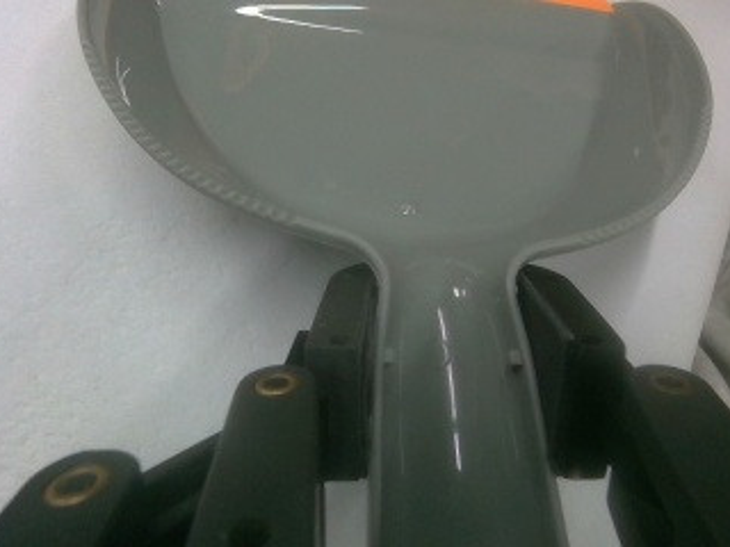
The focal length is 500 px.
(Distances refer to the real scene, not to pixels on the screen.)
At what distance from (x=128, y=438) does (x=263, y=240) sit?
0.196 ft

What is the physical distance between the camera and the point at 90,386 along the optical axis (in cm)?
12.2

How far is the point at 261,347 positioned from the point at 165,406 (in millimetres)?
26

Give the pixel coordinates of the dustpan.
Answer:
[404,126]

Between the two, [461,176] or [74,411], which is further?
[461,176]

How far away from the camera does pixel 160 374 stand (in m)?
0.125

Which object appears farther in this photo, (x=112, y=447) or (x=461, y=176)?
(x=461, y=176)

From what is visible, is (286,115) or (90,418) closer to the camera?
(90,418)

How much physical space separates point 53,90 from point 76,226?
5.1cm

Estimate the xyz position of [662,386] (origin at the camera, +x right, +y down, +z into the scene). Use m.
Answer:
(0.041, 0.015, 0.065)

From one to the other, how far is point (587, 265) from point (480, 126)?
0.183 feet

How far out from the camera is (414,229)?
0.426 feet

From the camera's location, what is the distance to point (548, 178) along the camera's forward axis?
0.141 meters

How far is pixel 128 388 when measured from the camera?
4.85 inches

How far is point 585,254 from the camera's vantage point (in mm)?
154

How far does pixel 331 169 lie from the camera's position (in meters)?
0.134

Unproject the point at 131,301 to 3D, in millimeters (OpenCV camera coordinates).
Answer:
(-60, 7, 132)

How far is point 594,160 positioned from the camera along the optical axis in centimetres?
14.5
